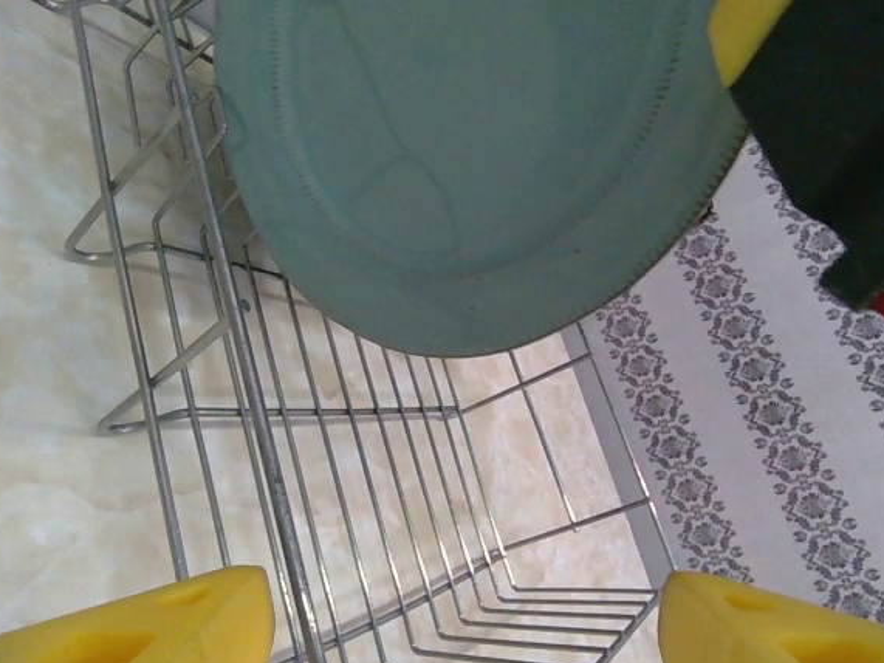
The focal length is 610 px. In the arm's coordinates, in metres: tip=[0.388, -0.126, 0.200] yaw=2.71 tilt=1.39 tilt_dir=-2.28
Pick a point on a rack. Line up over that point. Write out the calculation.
Rack: at (442, 511)
Where the gripper would land: left of the image
Gap right in the image ≈ 0.223 m
Gap up in the image ≈ 0.196 m
Image right, in the arm's axes = (cos(yaw), sin(yaw)) = (cos(2.71), sin(2.71)) = (-0.908, 0.418)
Image up, in the arm's axes = (-sin(yaw), cos(yaw)) = (-0.418, -0.908)
Move = gap right × image right + gap up × image up = 0.223 × (-0.908, 0.418) + 0.196 × (-0.418, -0.908) = (-0.284, -0.085) m
New position = tip + move = (0.388, -0.126) + (-0.284, -0.085) = (0.104, -0.211) m
Distance to move = √((-0.284)² + (-0.085)²) = 0.296 m
Lined up already (within 0.02 m)? 0.296 ≥ 0.02, so no
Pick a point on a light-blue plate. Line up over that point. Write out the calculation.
Light-blue plate: at (472, 155)
Where the gripper would land: left of the image
Gap right in the image ≈ 0.011 m
Gap up in the image ≈ 0.177 m
Image right, in the arm's axes = (cos(yaw), sin(yaw)) = (cos(2.71), sin(2.71)) = (-0.908, 0.418)
Image up, in the arm's axes = (-sin(yaw), cos(yaw)) = (-0.418, -0.908)
Move = gap right × image right + gap up × image up = 0.011 × (-0.908, 0.418) + 0.177 × (-0.418, -0.908) = (-0.084, -0.156) m
New position = tip + move = (0.388, -0.126) + (-0.084, -0.156) = (0.304, -0.282) m
Distance to move = √((-0.084)² + (-0.156)²) = 0.177 m
Lined up already (within 0.02 m)? 0.177 ≥ 0.02, so no
